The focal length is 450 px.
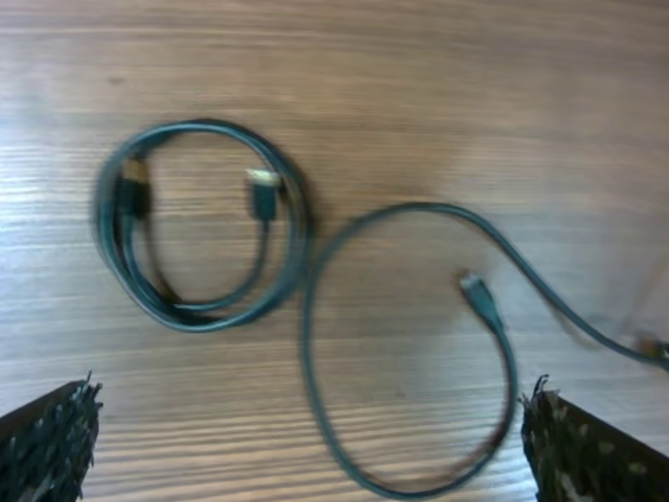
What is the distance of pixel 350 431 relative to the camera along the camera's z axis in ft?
0.972

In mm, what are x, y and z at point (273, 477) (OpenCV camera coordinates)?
(-39, 145, 286)

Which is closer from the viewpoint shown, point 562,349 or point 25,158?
point 25,158

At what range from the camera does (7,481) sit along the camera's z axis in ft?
0.220

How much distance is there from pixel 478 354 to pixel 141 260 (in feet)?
0.752

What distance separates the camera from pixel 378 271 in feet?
0.971

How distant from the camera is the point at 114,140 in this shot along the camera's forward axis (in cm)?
25.8

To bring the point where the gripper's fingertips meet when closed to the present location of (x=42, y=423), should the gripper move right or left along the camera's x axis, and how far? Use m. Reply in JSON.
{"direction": "left", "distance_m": 0.045}

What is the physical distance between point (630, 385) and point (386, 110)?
0.893ft

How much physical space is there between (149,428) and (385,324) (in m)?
0.160

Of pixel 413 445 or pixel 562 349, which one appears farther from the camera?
pixel 562 349

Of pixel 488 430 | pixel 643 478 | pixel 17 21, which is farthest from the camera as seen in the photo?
pixel 488 430

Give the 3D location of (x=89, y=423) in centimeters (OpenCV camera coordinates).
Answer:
(-5.1, 3.6, 9.1)

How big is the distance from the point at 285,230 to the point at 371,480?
6.90 inches

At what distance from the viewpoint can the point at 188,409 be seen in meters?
0.273

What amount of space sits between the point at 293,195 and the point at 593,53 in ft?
0.781

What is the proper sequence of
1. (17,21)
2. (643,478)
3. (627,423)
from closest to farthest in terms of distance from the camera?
(643,478), (17,21), (627,423)

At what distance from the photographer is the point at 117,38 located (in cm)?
25.6

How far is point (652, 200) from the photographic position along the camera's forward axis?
0.341 metres

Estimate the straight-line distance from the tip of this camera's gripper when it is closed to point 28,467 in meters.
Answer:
0.052

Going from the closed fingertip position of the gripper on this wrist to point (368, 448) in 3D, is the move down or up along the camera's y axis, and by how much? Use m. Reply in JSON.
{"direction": "down", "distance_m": 0.097}

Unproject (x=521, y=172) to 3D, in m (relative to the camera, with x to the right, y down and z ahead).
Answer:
(0.129, -0.054, 0.316)

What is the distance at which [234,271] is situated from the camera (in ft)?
0.905

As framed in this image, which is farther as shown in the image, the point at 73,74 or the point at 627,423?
the point at 627,423

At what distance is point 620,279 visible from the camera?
1.106ft

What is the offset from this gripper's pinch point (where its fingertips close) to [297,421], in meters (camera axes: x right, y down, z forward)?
(-0.019, 0.075, 0.193)

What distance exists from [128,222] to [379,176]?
0.512 ft
